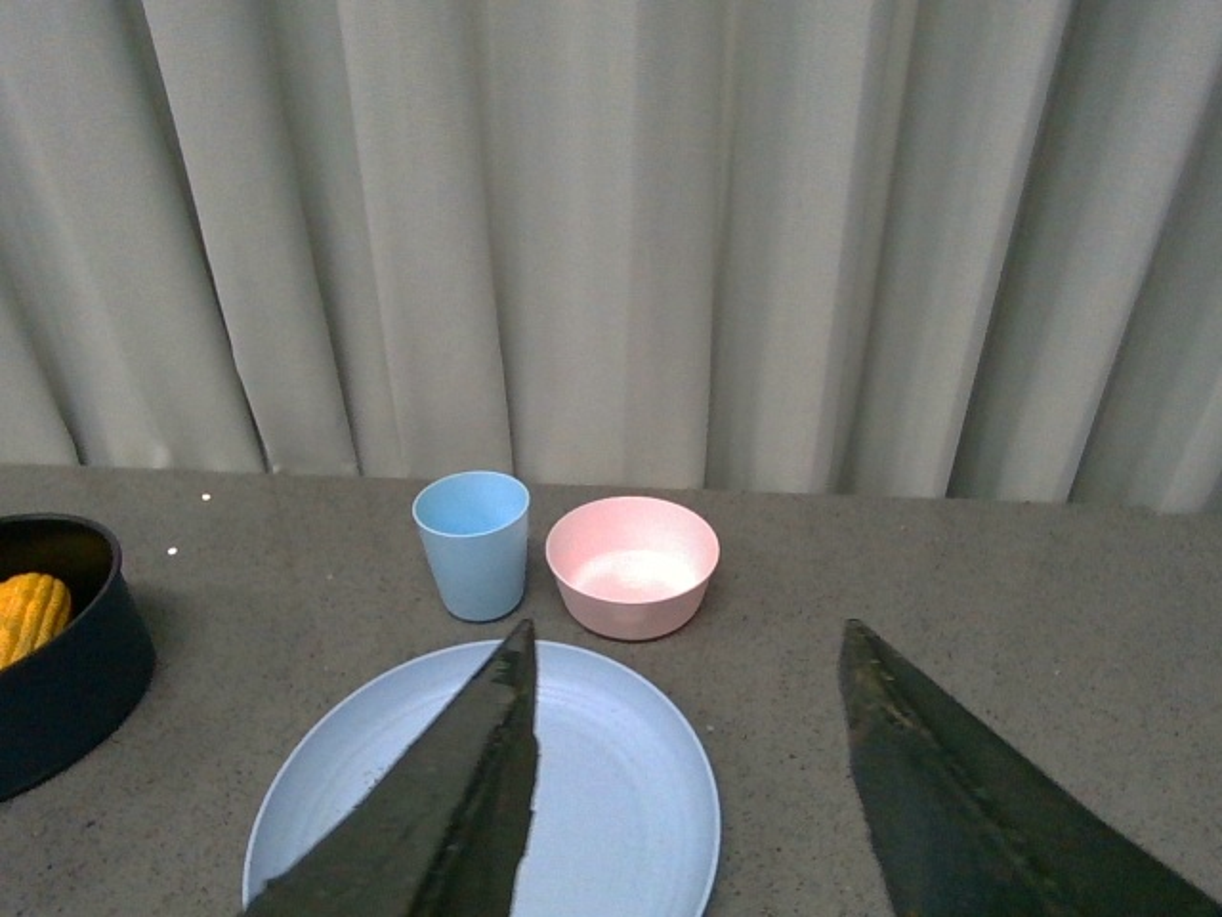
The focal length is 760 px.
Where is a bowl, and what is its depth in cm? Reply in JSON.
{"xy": [631, 558], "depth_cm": 58.1}
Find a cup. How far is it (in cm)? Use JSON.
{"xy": [468, 514], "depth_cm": 54.9}
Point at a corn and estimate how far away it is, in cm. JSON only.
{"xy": [35, 602], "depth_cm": 48.2}
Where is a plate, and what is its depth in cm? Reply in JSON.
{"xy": [625, 831], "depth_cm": 38.4}
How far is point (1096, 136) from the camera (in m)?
0.53
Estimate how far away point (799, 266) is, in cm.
58.0
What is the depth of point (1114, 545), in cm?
60.2
